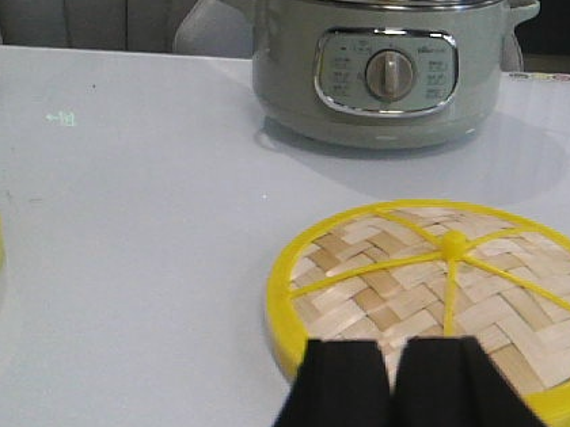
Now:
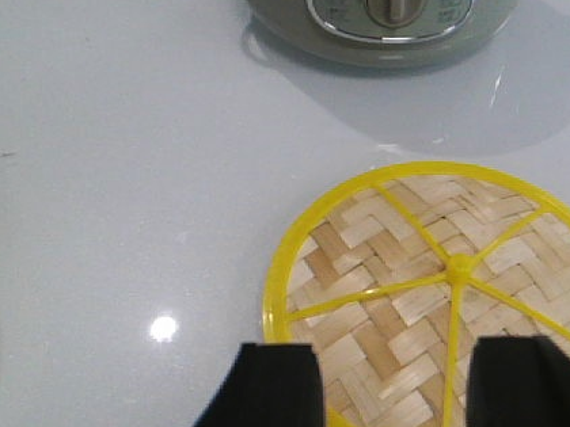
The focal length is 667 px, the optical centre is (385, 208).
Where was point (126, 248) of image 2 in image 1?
[138, 260]
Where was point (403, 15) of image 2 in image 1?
[396, 88]
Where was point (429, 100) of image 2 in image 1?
[421, 174]
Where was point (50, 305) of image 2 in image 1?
[61, 297]
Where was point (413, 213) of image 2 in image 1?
[409, 222]
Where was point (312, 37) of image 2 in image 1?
[318, 116]
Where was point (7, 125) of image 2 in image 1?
[39, 182]
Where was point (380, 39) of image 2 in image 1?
[377, 113]
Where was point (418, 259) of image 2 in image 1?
[415, 246]
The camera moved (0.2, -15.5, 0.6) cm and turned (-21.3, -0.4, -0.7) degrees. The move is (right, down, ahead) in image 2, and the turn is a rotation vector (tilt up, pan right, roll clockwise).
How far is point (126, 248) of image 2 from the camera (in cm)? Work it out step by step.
In image 1: (138, 260)
Lens distortion: small
With the camera's turn undone = (138, 260) rotated by (21.3, 0.4, 0.7) degrees = (134, 3)
Disparity in y = 3 - 248 = -245 px
Pixels from centre = 3 - 208 = -205 px
Depth = (focal length * move down - pixels from centre * move ahead) / disparity = (667 * (-15.5) - (-205) * 0.6) / (-245) = (-10338.5 - (-123)) / (-245) = -10215.5 / (-245) = 41.7 cm
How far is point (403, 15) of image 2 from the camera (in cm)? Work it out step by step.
In image 1: (396, 88)
Lens distortion: small
With the camera's turn undone = (396, 88) rotated by (21.3, 0.4, 0.7) degrees = (406, -201)
Disparity in y = -201 - 15 = -216 px
Pixels from centre = -201 - 208 = -409 px
Depth = (focal length * move down - pixels from centre * move ahead) / disparity = (667 * (-15.5) - (-409) * 0.6) / (-216) = (-10338.5 - (-245.4)) / (-216) = -10093.1 / (-216) = 46.7 cm
